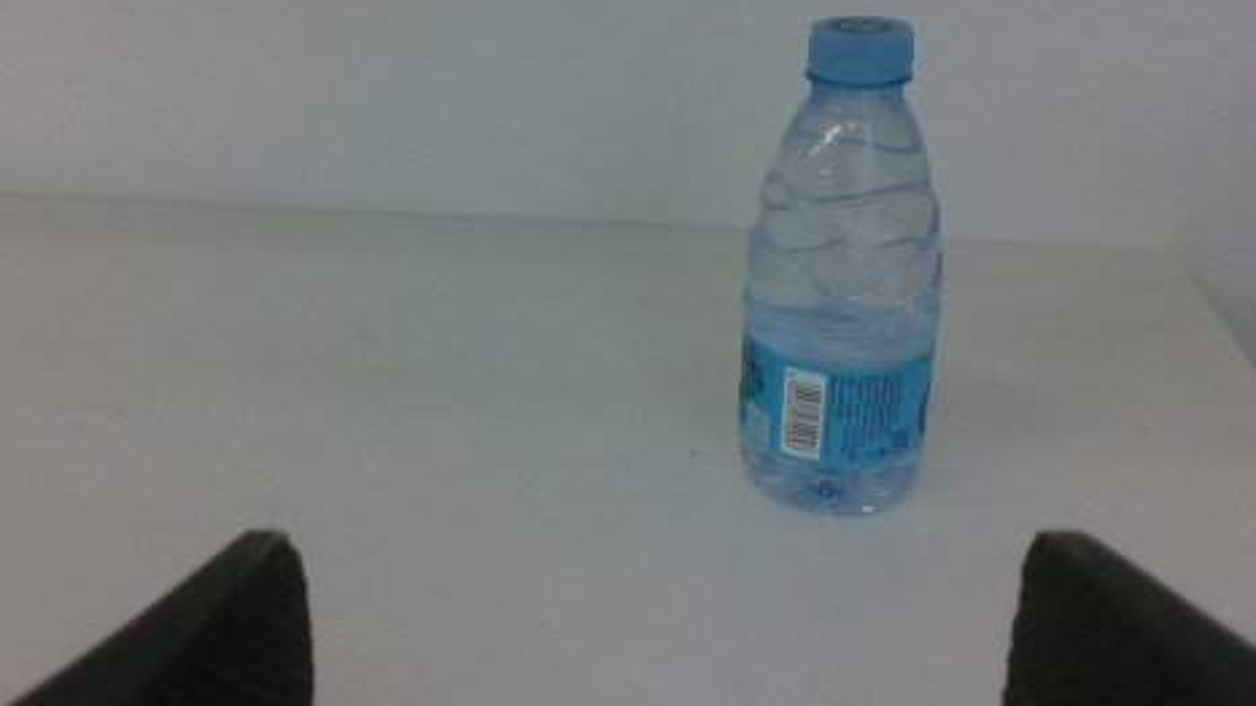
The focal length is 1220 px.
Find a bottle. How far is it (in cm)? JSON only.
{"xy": [847, 270], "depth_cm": 38.1}
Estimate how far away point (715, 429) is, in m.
0.471
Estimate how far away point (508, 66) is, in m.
0.622
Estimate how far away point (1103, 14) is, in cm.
57.8
